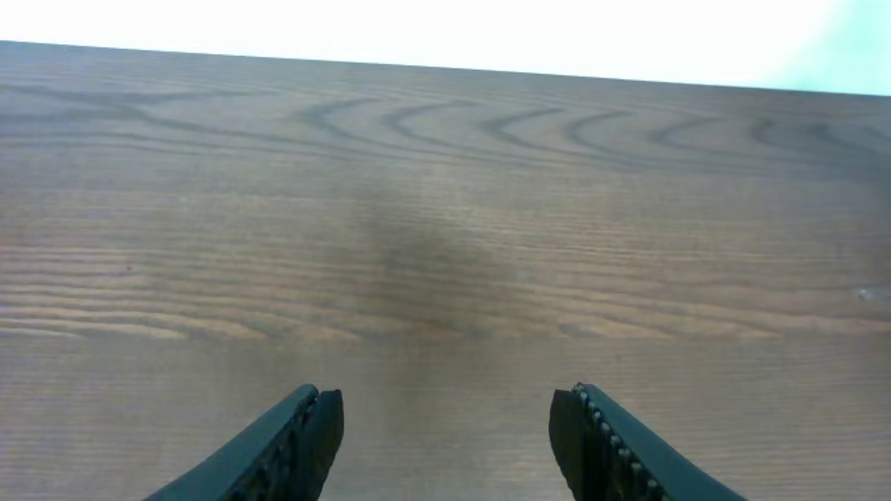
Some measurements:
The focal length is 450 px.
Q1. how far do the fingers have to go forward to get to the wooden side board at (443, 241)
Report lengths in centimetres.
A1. 31.4 centimetres

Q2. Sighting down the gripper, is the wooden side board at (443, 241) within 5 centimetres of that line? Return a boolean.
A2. False

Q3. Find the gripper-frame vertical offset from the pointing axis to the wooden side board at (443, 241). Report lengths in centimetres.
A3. 10.6 centimetres down

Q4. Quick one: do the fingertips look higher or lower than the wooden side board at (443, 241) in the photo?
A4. Lower

